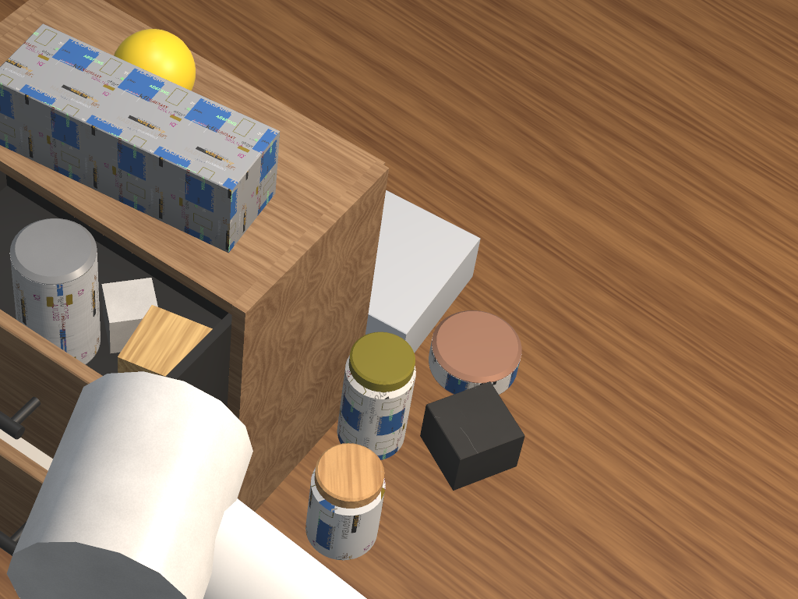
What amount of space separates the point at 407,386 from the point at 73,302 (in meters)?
0.320

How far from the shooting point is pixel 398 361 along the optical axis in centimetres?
160.3

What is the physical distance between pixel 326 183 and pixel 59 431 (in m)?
0.282

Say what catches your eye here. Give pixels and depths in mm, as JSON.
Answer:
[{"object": "jar", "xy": [345, 501], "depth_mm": 1540}, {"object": "can", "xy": [474, 352], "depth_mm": 1728}]

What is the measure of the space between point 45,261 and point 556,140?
70.8cm

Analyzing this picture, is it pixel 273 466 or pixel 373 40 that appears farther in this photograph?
pixel 373 40

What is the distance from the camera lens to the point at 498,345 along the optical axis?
1.735 meters

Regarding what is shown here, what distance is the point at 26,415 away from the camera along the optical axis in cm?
139.4

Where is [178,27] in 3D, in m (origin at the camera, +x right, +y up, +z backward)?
(-0.239, 0.293, -2.007)

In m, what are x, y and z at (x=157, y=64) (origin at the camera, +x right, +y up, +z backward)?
(-0.188, 0.182, -1.439)

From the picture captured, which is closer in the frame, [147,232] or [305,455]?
[147,232]

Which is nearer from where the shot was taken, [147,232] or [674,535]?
[147,232]

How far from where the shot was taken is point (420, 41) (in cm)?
203.2

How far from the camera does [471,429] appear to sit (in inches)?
65.07

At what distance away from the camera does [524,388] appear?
1751 millimetres

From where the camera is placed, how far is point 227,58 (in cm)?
198.6

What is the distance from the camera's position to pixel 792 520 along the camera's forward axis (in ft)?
5.540

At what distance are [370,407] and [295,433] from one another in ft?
0.229
